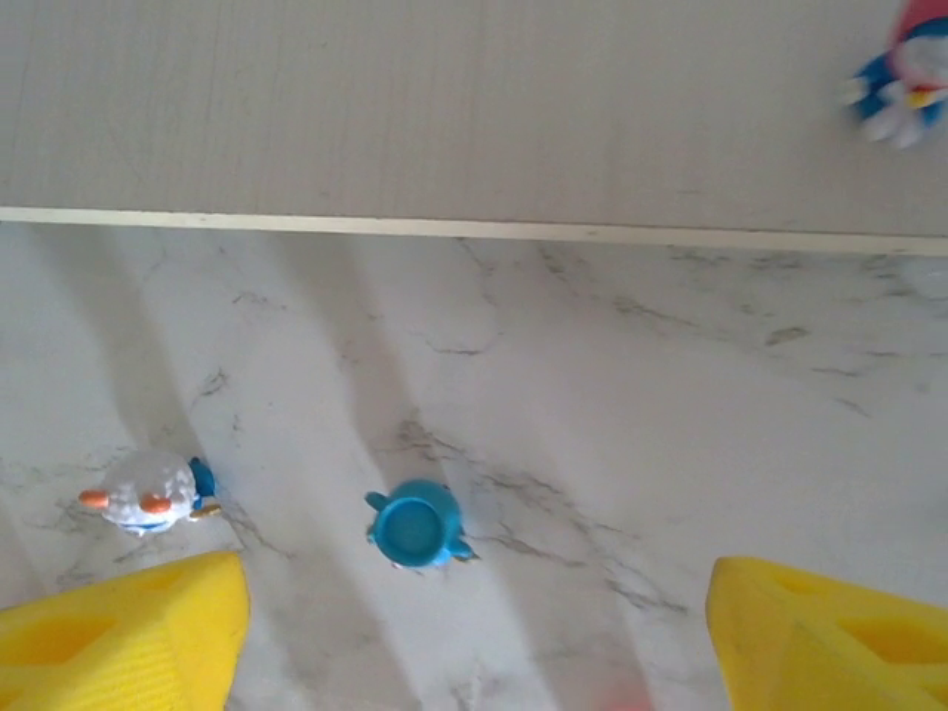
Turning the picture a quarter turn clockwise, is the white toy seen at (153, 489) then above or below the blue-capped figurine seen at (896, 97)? above
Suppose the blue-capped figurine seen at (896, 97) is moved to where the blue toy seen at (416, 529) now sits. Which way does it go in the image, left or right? left
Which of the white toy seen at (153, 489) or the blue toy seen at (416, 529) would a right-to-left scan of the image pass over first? the blue toy
